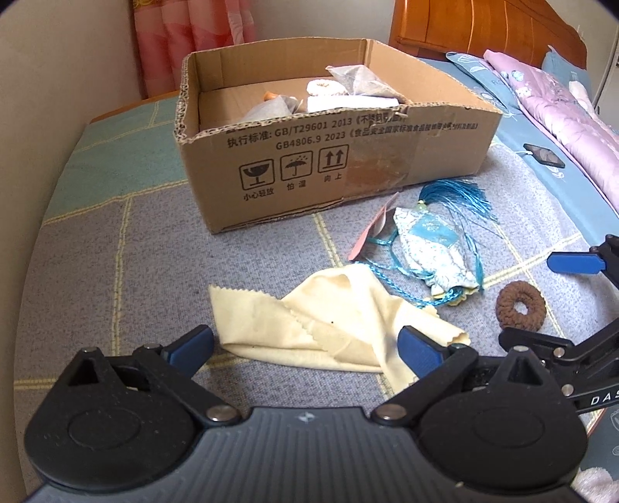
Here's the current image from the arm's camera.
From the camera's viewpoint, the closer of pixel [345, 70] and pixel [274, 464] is pixel [274, 464].
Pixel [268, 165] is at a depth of 16.0 cm.
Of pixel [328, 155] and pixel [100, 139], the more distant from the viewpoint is pixel [100, 139].
